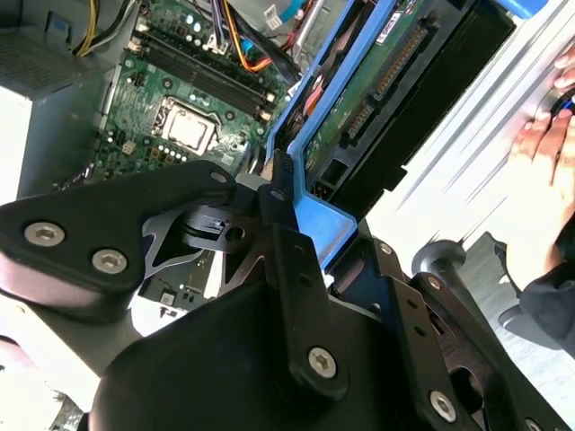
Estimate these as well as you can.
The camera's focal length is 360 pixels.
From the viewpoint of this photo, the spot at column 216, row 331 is 7.0 cm away.
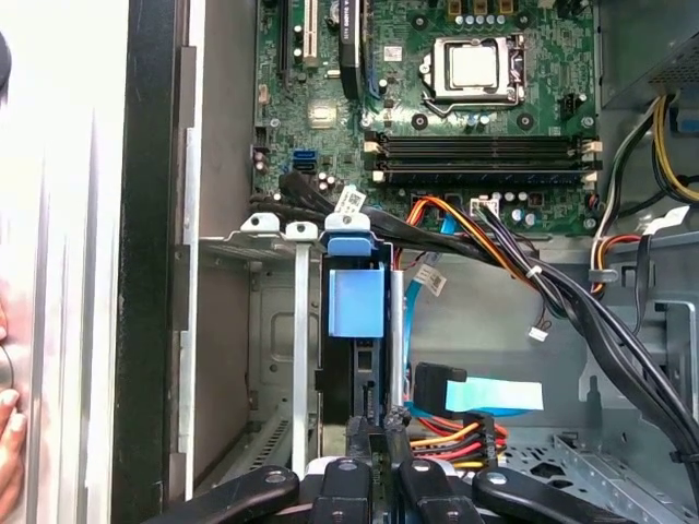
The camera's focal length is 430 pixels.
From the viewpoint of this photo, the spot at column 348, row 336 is 16.9 cm away.
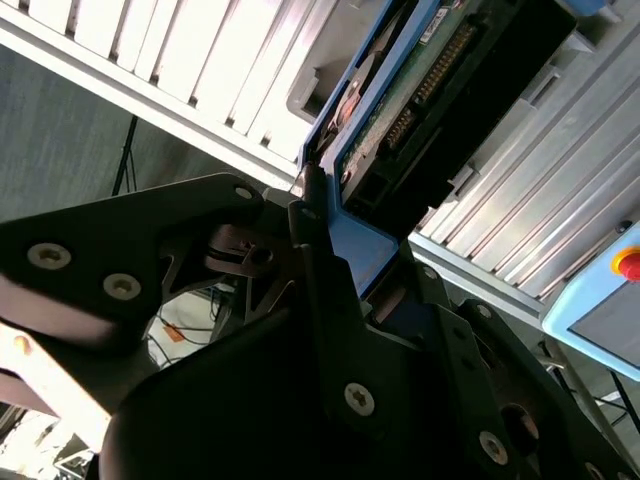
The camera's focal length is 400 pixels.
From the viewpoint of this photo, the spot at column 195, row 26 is 35.4 cm away.
